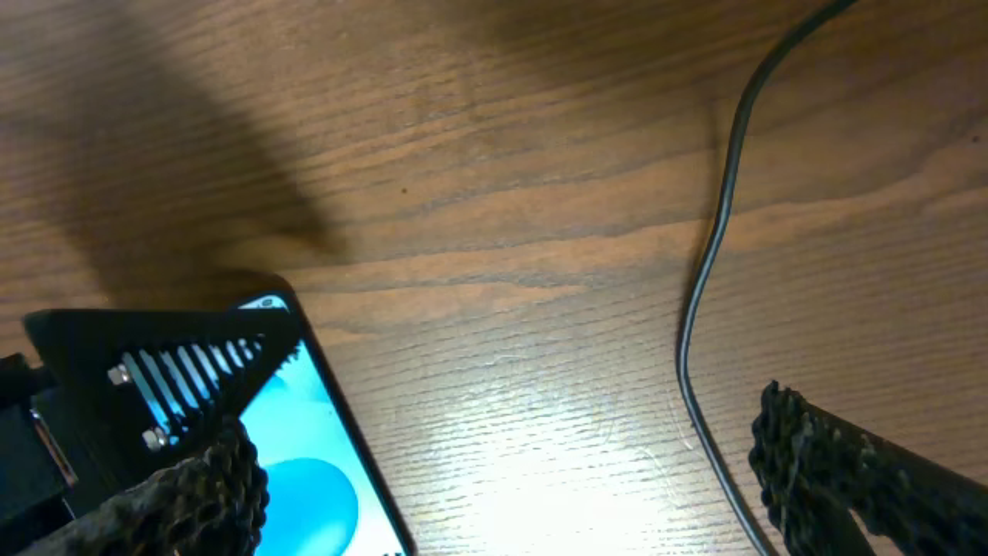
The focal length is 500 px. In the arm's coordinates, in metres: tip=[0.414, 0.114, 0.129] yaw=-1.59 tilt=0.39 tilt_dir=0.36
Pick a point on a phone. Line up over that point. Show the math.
Phone: pixel (334, 516)
Where the gripper would land: (536, 333)
Gap right in the picture: about -0.096 m
Gap up in the picture: about -0.093 m
Picture right, in the arm's axes = (cos(yaw), sin(yaw)) = (cos(-1.59), sin(-1.59)) = (-0.019, -1.000)
Picture up, in the arm's axes = (-sin(yaw), cos(yaw)) = (1.000, -0.019)
Move = gap right * picture right + gap up * picture up = -0.096 * (-0.019, -1.000) + (-0.093) * (1.000, -0.019) = (-0.091, 0.098) m
Goal = tip + move = (0.414, 0.114) + (-0.091, 0.098) = (0.323, 0.212) m
Distance to move = sqrt((-0.091)^2 + 0.098^2) = 0.134 m
Lined up before moving (within 0.02 m)? 0.134 >= 0.02, so no
